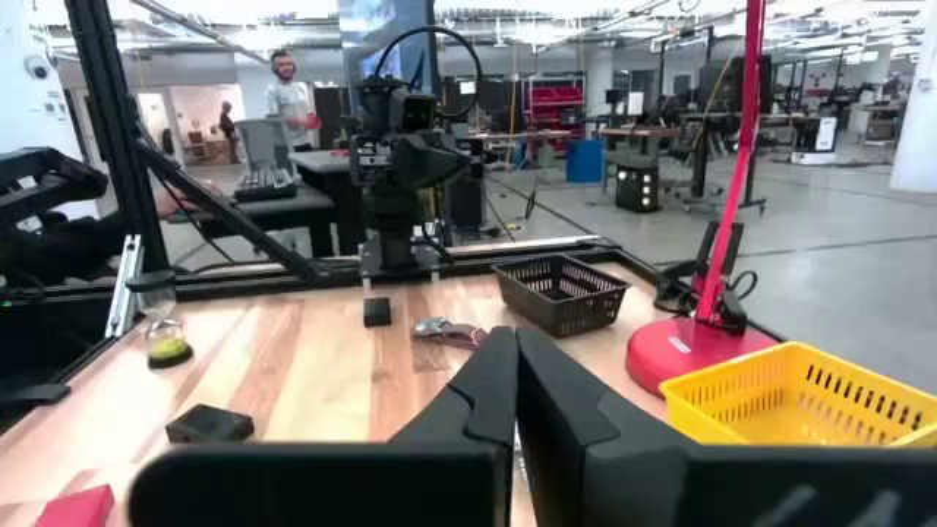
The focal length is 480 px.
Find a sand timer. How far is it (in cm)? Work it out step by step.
Position in the image: (151, 286)
Opposite edges: (148, 272), (174, 365)
Span in the image = √((174 - 148)² + (365 - 272)²) = 97 px
True span ≈ 10.6 cm
Depth = focal length · true span / span in the image = 480 · 10.6 / 97 = 52.5 cm
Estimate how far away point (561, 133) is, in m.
4.573
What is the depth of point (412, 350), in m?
0.535
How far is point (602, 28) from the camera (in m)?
4.489
